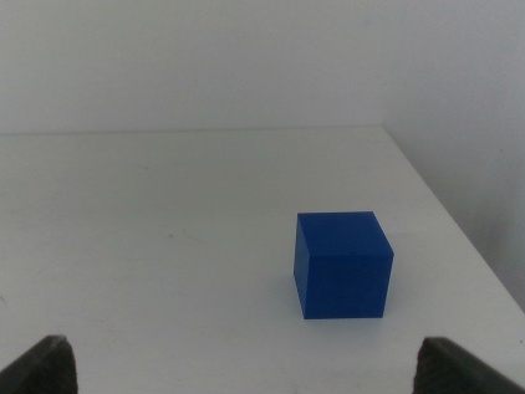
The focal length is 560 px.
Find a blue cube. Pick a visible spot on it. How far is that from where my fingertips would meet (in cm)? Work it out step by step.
Where the fingertips would meet: pixel (249, 372), depth: about 11.9 cm
Blue cube: pixel (343, 249), depth: about 34.4 cm
Forward = object depth - fingertip depth = 34.4 - 11.9 = 22.5 cm
Right of the fingertips: about 7.0 cm
Down from the fingertips: about -1.5 cm
Straight-line distance = sqrt(forward^2 + right^2 + down^2) = sqrt(22.5^2 + 7.0^2 + (-1.5)^2) = 23.6 cm
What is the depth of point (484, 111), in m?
0.638
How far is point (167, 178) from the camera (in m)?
0.540
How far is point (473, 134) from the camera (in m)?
0.653
